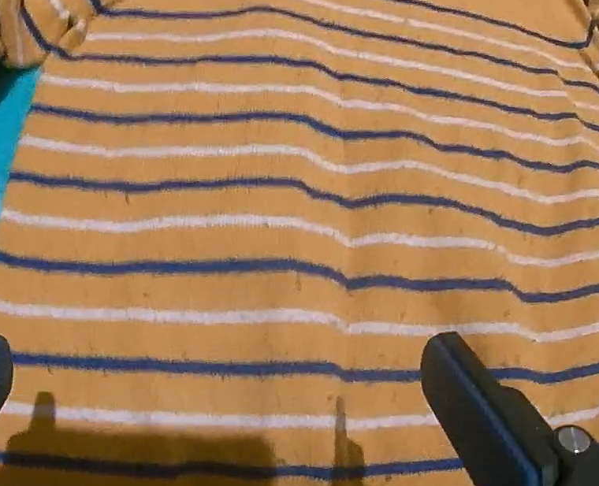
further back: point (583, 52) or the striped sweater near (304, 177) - Point (583, 52)
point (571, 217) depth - 24.2 centimeters
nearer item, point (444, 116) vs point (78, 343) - Point (78, 343)
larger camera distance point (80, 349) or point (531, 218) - Point (531, 218)
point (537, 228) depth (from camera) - 23.8 centimeters
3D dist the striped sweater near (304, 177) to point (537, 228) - 13.1 centimeters
